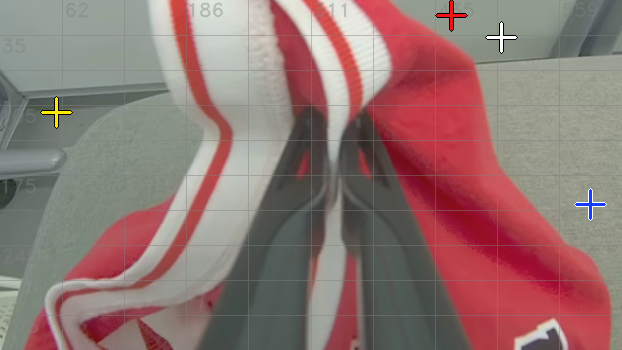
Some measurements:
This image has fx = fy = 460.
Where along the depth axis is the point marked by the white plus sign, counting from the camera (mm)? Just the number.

737

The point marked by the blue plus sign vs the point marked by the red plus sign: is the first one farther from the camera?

No

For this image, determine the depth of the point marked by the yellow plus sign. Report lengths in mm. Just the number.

805

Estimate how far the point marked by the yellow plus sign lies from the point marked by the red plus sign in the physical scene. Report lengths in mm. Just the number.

691

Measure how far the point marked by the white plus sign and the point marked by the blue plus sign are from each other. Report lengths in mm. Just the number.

483

